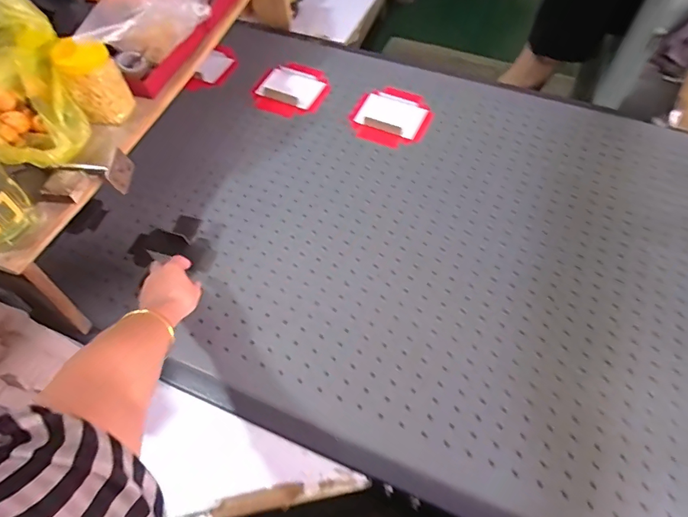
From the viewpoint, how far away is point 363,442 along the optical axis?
605 mm

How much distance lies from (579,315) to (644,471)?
22.5 cm

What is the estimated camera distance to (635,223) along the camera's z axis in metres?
0.789

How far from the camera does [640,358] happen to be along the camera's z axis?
2.168 feet

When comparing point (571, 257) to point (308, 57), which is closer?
point (571, 257)

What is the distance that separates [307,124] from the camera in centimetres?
94.0

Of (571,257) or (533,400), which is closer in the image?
(533,400)

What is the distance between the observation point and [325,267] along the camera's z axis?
75.9 centimetres

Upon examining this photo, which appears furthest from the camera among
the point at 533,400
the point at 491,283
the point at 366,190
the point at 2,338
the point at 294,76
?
the point at 294,76

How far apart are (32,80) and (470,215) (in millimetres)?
729

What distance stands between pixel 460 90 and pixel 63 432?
37.49 inches

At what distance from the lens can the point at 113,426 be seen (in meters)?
0.332

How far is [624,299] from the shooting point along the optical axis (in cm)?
71.0

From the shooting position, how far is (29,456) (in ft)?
0.732

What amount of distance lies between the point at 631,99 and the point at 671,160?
24.6cm

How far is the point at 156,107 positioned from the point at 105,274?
0.976ft

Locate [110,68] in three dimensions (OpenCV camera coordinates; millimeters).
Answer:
(-347, -282, 671)

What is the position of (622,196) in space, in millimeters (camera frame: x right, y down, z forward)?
(520, -115, 825)

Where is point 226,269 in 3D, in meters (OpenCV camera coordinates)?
(-0.201, 0.018, 0.763)

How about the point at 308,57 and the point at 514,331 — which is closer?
the point at 514,331

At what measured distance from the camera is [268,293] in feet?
2.406

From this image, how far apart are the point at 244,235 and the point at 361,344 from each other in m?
0.293

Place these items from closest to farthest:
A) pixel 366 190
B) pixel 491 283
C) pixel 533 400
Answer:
pixel 533 400 → pixel 491 283 → pixel 366 190
